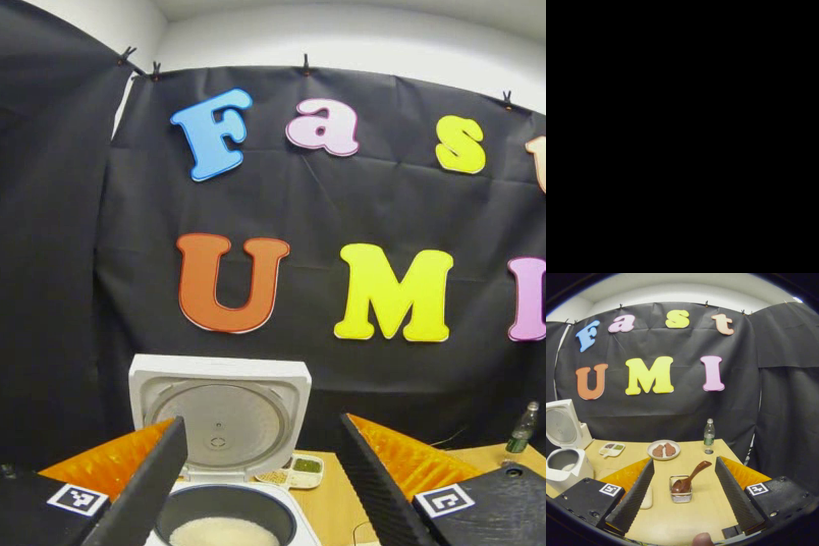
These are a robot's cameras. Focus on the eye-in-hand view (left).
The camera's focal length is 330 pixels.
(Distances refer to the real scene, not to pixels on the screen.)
[INFO] straight-line distance pixel column 491, row 355 to pixel column 261, row 265: 743 millimeters.
[INFO] pixel column 247, row 412 depth value: 381 millimeters.
[INFO] real distance pixel column 495, row 135 to pixel column 431, row 379: 910 millimeters.
[INFO] nearer to lens (pixel column 431, row 379 / pixel column 250, row 384): Pixel column 250, row 384.
